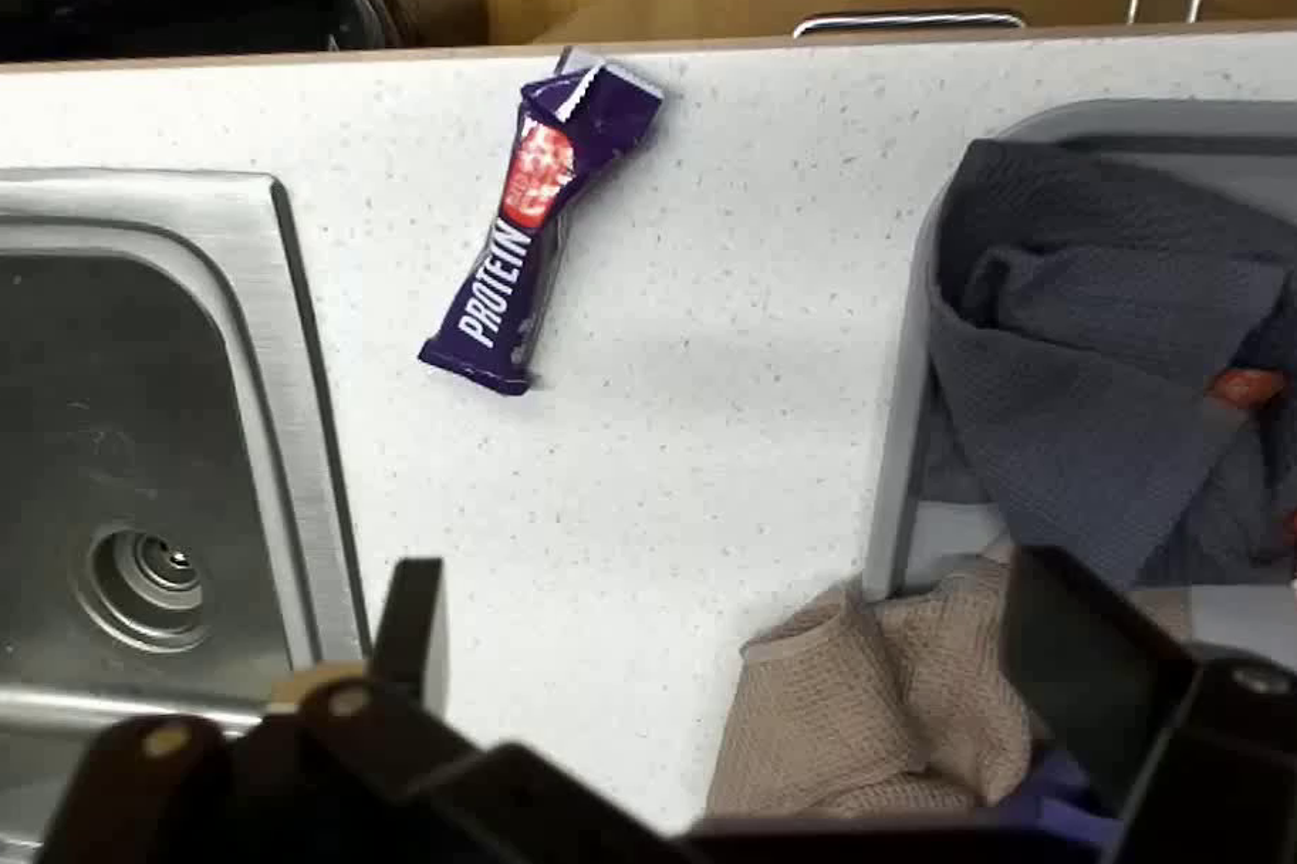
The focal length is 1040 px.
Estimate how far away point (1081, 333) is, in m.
0.374
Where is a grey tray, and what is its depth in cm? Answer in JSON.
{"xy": [901, 448], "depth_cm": 42.8}
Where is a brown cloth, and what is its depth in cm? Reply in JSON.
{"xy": [833, 709], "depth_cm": 43.9}
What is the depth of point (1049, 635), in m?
0.146
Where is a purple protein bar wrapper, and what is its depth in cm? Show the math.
Location: (522, 233)
Endpoints: (460, 375), (610, 63)
Span in the image = √((610 - 460)² + (375 - 63)²) = 346 px
True span ≈ 14.2 cm
Distance from the camera = focal length × true span / span in the image = 1040 × 14.2 / 346 = 42.7 cm
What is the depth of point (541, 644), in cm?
53.8
